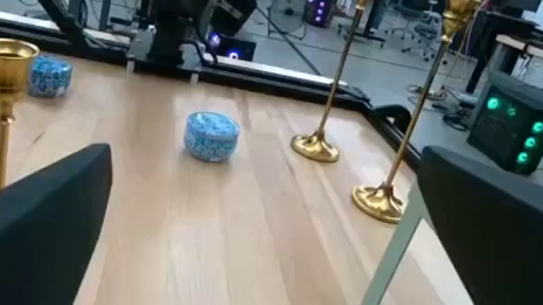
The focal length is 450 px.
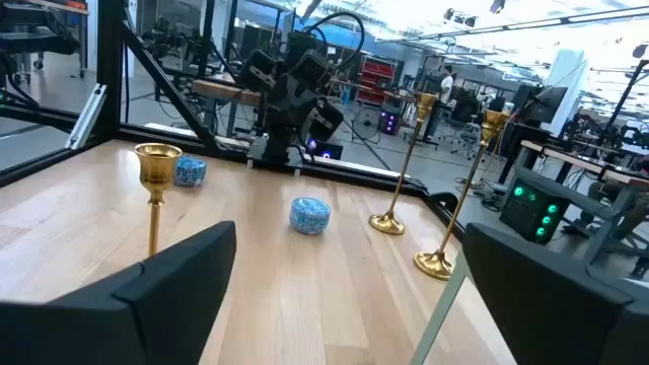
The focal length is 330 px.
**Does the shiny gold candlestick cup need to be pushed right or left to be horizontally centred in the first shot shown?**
Right.

